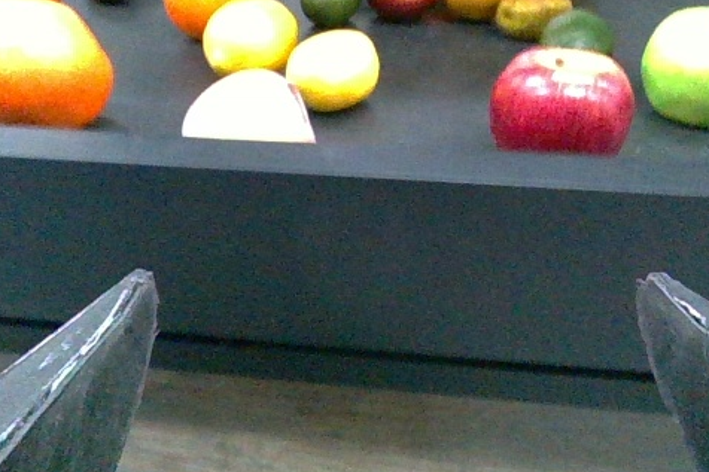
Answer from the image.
The along-axis distance from the fingertips to the lemon at column 252, row 32 works out to 39.2 cm.
The red apple at column 560, row 99 sits 25.7 cm from the gripper's fingertips.
To center on the lemon at column 252, row 32, the arm must translate left.
